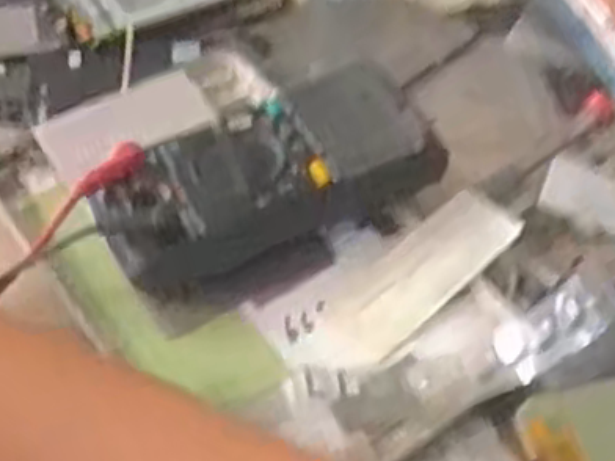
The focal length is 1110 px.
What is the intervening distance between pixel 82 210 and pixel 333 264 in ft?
0.30

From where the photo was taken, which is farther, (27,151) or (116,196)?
(27,151)

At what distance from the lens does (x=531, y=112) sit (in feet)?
1.56

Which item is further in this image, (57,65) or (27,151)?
(57,65)

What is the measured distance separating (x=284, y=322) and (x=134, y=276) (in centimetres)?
5.6

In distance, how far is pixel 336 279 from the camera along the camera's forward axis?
0.41m

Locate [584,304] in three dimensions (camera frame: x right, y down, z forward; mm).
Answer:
(89, 24, 352)

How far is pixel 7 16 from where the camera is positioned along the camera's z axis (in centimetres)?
52.3

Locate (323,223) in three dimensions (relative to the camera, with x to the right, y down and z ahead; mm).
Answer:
(6, -3, 413)

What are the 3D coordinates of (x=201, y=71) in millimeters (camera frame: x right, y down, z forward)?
(-46, -70, 489)

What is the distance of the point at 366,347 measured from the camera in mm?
389

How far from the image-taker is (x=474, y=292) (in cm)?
39.9

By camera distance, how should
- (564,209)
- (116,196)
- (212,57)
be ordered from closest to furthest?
(116,196) < (564,209) < (212,57)

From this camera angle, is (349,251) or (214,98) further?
(214,98)

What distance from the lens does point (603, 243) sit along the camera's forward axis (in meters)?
0.43

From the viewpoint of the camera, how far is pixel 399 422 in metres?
0.37

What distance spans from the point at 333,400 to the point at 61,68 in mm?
226

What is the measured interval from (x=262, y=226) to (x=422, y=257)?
0.197 feet

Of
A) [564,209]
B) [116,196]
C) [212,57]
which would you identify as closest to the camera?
[116,196]

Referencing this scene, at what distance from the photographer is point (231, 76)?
484 mm

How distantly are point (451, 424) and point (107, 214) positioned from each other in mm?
140

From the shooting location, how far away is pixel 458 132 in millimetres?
473

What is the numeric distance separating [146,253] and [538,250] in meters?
0.16
